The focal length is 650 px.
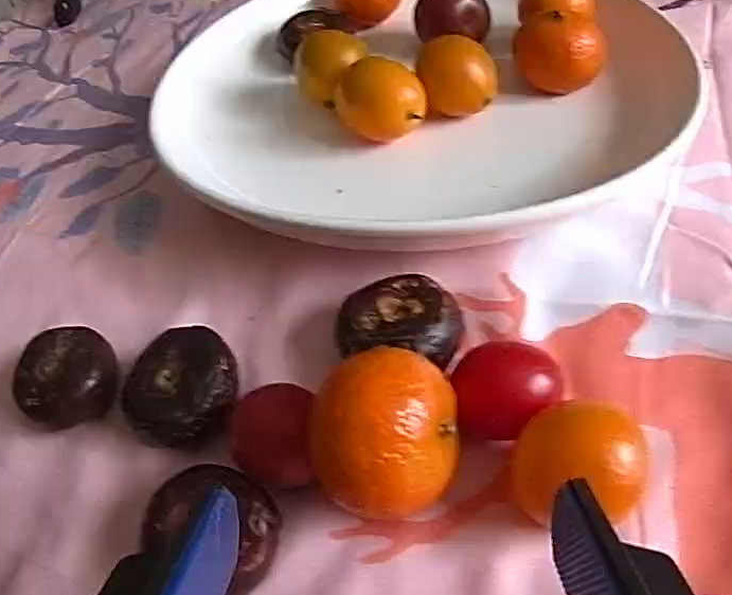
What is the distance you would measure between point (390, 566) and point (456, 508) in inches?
1.00

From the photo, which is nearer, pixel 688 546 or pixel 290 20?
pixel 688 546

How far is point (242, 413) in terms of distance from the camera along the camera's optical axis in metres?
0.185

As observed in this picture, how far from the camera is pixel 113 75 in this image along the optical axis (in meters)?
0.408

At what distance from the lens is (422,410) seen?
16.1 centimetres

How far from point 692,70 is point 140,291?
25.8 centimetres

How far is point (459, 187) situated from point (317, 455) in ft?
0.448

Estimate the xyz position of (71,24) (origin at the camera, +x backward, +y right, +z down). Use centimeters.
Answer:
(-51.7, -27.1, -25.1)

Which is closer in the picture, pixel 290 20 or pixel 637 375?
pixel 637 375

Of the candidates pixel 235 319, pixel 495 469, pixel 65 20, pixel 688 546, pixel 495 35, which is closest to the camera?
pixel 688 546

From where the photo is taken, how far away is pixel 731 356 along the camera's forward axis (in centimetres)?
19.0

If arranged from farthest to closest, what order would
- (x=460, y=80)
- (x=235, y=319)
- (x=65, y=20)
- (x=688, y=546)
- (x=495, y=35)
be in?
(x=65, y=20) > (x=495, y=35) > (x=460, y=80) > (x=235, y=319) > (x=688, y=546)

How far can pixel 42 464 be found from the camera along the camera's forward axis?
0.209 metres

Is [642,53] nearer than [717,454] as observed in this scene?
No

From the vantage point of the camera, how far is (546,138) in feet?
0.893

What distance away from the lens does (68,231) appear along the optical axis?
0.967ft

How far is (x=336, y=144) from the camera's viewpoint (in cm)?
29.1

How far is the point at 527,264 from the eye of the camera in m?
0.232

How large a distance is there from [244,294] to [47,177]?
0.565ft

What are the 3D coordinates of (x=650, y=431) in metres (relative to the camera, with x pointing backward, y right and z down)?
(-0.181, 0.086, 0.040)

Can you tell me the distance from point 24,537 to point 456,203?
7.93 inches

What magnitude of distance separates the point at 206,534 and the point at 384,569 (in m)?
0.083

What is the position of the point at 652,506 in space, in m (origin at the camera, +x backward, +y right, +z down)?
(-0.166, 0.081, 0.059)
